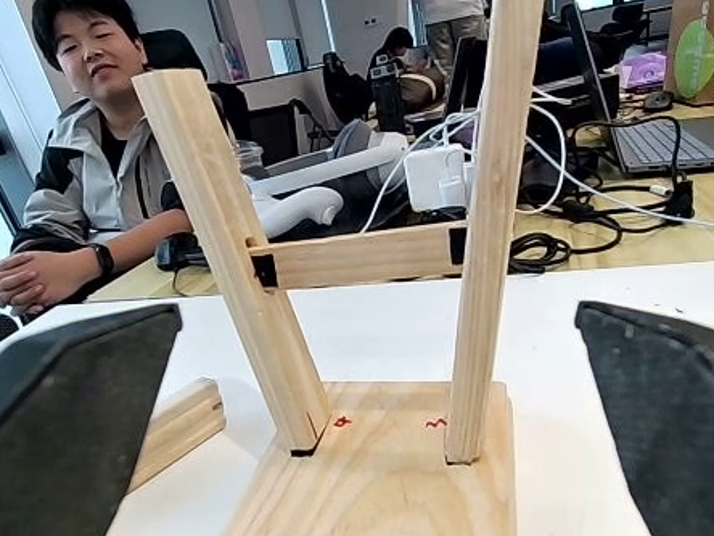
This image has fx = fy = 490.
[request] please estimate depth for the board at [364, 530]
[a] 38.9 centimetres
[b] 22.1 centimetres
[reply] [b] 22.1 centimetres
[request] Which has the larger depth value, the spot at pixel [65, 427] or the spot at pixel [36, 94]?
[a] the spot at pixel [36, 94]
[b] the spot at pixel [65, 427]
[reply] [a] the spot at pixel [36, 94]
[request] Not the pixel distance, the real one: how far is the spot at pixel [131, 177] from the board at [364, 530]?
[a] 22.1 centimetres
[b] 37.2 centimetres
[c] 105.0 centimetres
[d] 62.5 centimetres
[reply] [c] 105.0 centimetres
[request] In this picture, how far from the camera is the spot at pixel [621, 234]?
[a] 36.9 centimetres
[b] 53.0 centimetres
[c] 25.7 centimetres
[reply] [b] 53.0 centimetres
